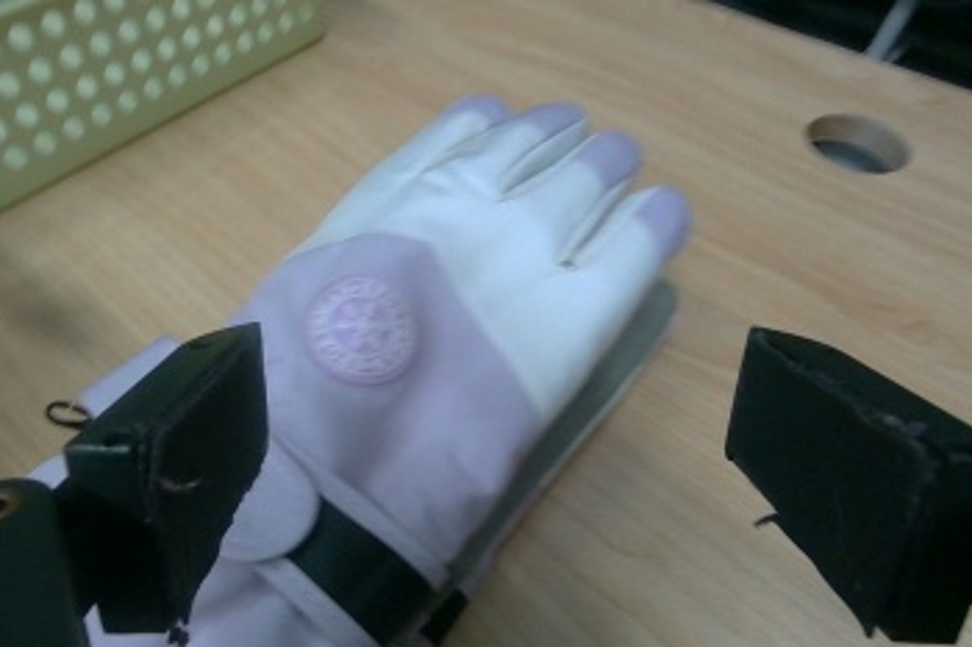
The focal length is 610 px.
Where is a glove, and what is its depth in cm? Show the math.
Pixel: (445, 309)
Endpoints: (254, 298), (514, 468)
Apparent span = sqrt((514 - 254)^2 + (468 - 298)^2) = 311 px
True span: about 9.2 cm
Depth = focal length * true span / apparent span = 610 * 9.2 / 311 = 18.0 cm
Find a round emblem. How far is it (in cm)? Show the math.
Pixel: (362, 337)
Endpoints: (309, 330), (415, 330)
Apparent span = 415 - 309 = 106 px
True span: about 3.0 cm
Depth = focal length * true span / apparent span = 610 * 3.0 / 106 = 17.3 cm
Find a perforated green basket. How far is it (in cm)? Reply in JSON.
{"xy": [6, 87], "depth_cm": 26.2}
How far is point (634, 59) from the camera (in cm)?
36.2
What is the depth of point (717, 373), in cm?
23.3
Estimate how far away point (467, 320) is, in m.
0.18
